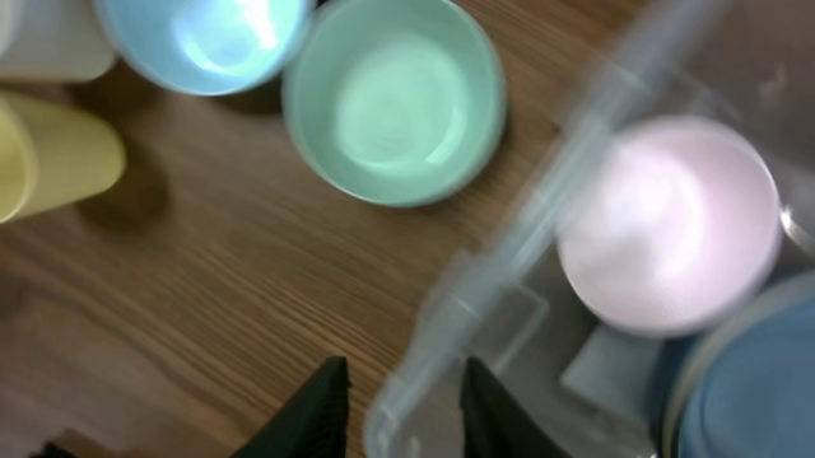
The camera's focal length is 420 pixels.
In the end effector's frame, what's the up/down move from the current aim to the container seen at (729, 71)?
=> up: 1.9 inches
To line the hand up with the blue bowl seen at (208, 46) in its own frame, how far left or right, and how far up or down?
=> left: 5.3 inches; up: 2.4 inches
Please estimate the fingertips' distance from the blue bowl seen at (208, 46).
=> roughly 10.8 inches
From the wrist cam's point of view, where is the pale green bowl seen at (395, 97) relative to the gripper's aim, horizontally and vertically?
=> left: 0.3 inches; up: 1.2 inches
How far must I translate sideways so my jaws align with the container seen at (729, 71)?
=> right: 8.0 inches
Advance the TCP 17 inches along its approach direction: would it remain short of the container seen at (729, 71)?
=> no
